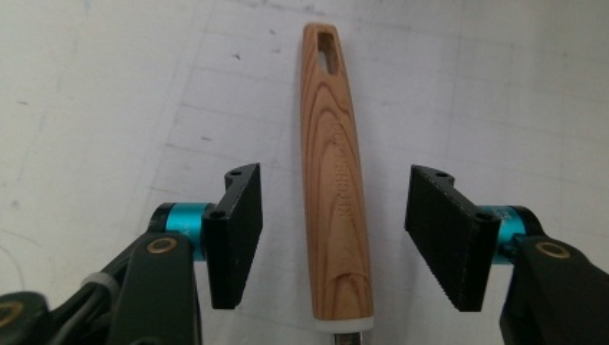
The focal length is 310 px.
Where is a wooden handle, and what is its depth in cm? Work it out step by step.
Location: (333, 173)
Edges: (303, 180), (361, 175)
Size in the image = √((361 − 303)² + (180 − 175)²) = 58 px
True size ≈ 2.1 cm
Depth = focal length × true size / size in the image = 310 × 2.1 / 58 = 11.2 cm
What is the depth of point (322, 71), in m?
0.127
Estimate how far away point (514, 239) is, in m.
0.067
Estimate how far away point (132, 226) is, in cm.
12.7
